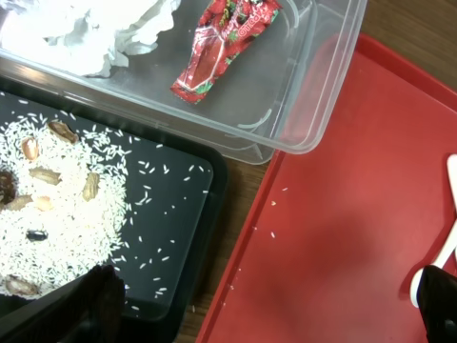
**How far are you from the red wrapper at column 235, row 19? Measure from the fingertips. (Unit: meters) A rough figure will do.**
Close to 0.27 meters.

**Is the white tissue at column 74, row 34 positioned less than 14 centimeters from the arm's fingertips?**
nope

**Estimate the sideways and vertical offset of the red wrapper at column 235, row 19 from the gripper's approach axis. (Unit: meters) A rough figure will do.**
The alignment correction needed for the red wrapper at column 235, row 19 in the tool frame is 0.03 meters to the left and 0.07 meters up.

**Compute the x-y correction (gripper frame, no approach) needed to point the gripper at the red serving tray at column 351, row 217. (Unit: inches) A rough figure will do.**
It's 4 inches to the right and 5 inches down in the gripper's frame.

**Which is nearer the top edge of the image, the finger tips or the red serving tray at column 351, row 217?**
The red serving tray at column 351, row 217 is nearer the top of the image than the finger tips.

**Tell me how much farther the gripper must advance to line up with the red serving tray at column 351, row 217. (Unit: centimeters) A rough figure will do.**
The red serving tray at column 351, row 217: 22 centimeters.

